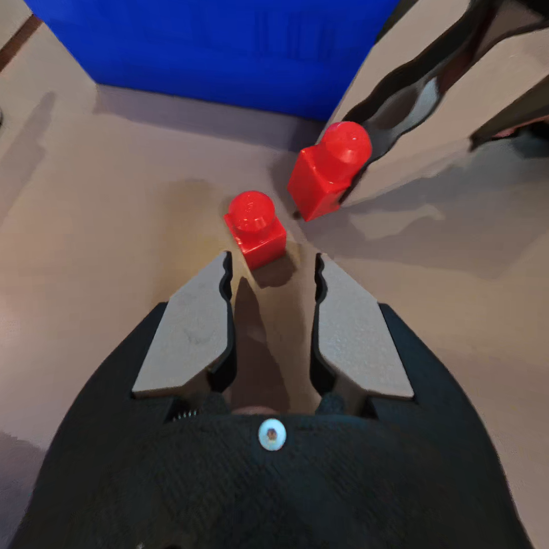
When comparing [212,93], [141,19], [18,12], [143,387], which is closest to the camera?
[143,387]

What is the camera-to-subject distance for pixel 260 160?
0.680 feet

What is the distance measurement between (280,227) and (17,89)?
317mm

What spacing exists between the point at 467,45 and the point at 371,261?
0.428ft

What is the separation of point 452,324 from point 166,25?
0.30 m

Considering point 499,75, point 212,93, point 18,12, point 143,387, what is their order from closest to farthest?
1. point 143,387
2. point 499,75
3. point 212,93
4. point 18,12

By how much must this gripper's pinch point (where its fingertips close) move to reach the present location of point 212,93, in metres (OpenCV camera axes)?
(-0.058, -0.154, 0.062)

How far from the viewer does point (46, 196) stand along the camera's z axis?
0.20 m

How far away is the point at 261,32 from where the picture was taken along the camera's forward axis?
0.519 feet

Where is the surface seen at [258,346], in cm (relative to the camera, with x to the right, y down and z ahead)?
(-1.1, 5.1, 16.3)

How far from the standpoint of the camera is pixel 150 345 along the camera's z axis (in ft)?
0.24

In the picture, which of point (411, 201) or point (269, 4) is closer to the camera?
point (269, 4)

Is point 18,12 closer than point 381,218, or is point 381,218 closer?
point 381,218

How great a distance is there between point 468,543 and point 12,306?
264mm

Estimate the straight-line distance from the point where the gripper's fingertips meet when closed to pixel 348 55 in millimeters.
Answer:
148

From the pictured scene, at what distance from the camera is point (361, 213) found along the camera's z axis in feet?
0.63

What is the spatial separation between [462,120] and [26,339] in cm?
29.3

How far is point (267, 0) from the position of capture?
0.462ft

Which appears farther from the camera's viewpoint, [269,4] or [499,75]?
[269,4]

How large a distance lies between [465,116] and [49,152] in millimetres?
313

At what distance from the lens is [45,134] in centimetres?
21.6

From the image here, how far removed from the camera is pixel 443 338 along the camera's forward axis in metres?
0.16

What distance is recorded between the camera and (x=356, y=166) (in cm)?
12.0

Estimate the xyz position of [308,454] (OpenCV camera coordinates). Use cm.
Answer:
(0.7, 3.7, 4.7)

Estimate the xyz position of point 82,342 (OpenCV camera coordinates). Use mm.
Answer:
(-137, 48, 164)

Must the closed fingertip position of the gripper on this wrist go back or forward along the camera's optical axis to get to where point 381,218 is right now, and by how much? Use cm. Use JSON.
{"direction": "forward", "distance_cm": 3.7}

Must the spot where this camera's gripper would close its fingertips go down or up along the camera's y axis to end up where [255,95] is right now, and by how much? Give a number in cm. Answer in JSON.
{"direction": "up", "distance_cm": 14.6}
